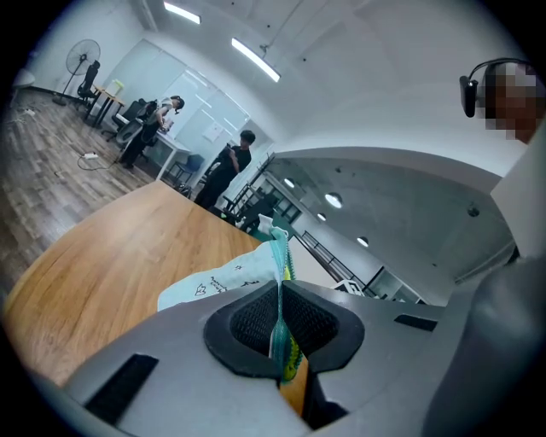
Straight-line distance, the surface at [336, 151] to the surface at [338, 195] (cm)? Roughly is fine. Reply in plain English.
Between the surface at [336, 151] and the surface at [338, 195], the distance is 193 centimeters.
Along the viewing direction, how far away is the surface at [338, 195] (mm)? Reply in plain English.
The surface at [338, 195] sits 3269 millimeters from the camera.
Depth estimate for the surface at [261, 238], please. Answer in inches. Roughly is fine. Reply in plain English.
The distance from the camera to the surface at [261, 238] is 60 inches.
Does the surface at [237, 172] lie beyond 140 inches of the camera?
nope
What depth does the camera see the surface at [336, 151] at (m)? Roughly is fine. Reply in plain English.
The distance from the camera to the surface at [336, 151] is 1.55 meters.
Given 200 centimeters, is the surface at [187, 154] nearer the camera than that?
nope
